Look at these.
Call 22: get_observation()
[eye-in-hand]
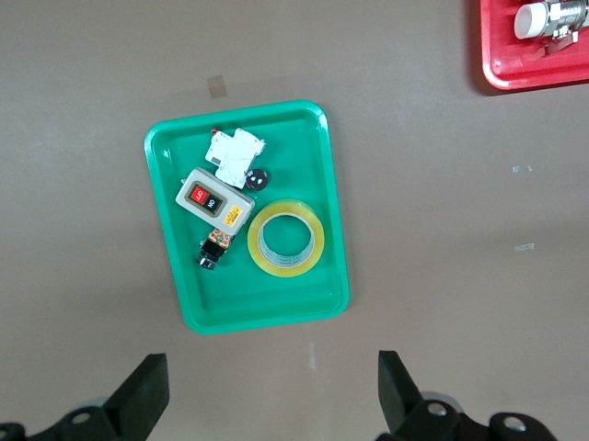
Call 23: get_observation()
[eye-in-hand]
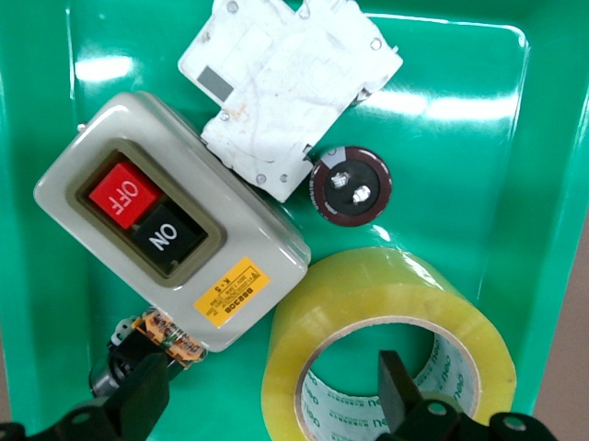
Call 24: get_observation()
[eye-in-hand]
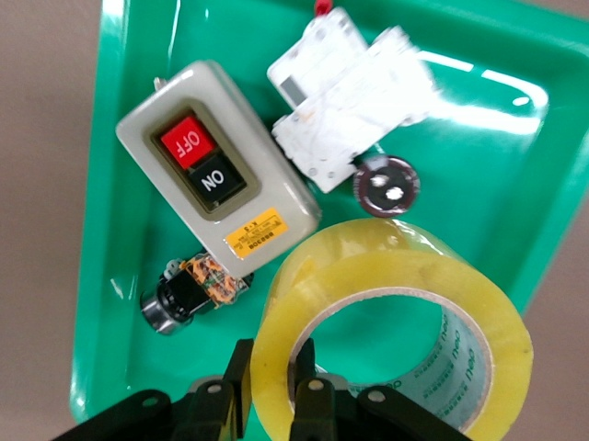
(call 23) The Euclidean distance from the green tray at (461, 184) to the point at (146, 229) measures 15.0 cm.
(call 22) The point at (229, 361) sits 60.7 cm from the camera.
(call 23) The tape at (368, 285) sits 14.8 cm from the camera.
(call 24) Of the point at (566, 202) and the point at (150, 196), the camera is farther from the point at (150, 196).
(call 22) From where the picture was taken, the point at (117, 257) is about 56.8 cm away.
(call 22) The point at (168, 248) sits 53.4 cm from the camera.
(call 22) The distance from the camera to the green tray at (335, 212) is 52.7 cm.
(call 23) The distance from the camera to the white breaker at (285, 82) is 13.6 cm.
